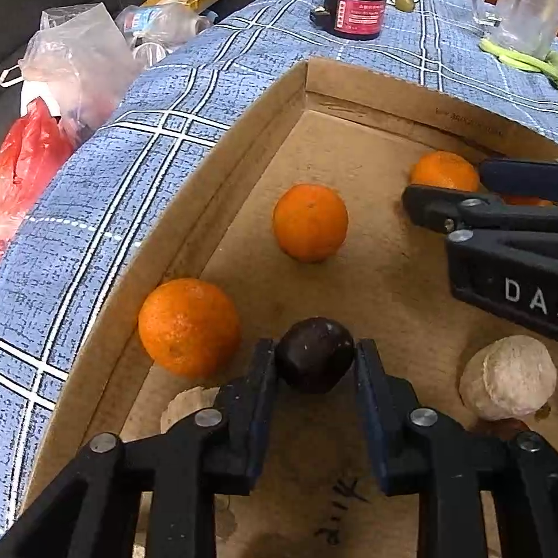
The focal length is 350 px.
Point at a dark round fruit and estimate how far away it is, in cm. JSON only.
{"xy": [316, 356], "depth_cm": 11.2}
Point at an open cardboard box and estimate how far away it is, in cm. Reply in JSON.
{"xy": [215, 192], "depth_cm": 14.5}
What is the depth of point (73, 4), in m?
0.574
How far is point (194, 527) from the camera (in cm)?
4.1
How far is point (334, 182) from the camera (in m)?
0.182
